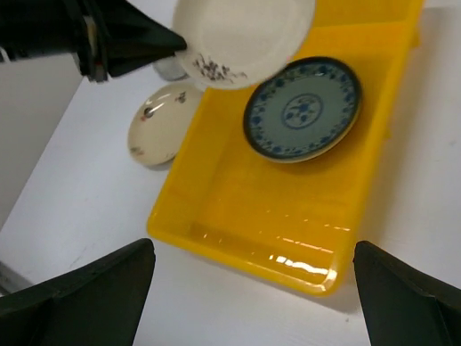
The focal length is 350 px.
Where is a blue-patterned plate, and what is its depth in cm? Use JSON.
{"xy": [303, 111], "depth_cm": 43.2}
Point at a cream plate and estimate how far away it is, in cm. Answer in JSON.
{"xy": [243, 36], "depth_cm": 34.4}
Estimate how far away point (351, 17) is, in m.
0.461
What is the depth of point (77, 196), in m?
0.611
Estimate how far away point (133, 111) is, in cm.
62.6
